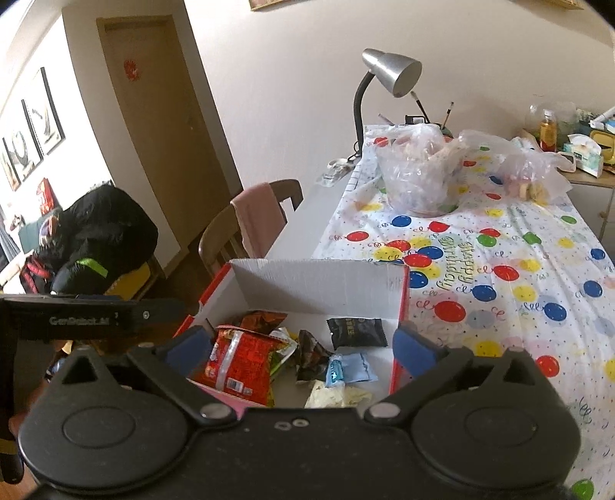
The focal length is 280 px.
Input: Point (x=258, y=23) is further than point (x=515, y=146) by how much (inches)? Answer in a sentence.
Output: That's about 13 inches.
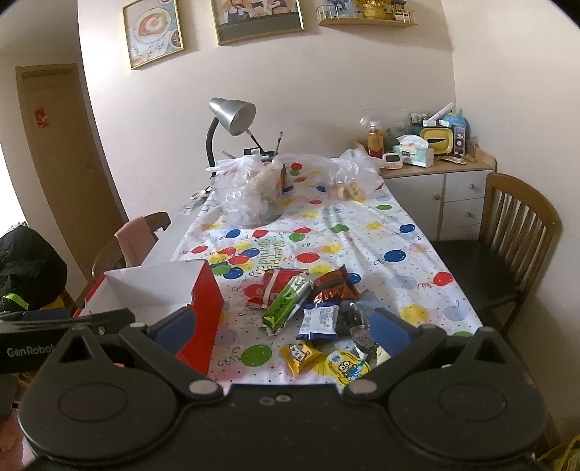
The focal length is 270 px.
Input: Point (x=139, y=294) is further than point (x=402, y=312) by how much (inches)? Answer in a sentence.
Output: That's about 5 inches.
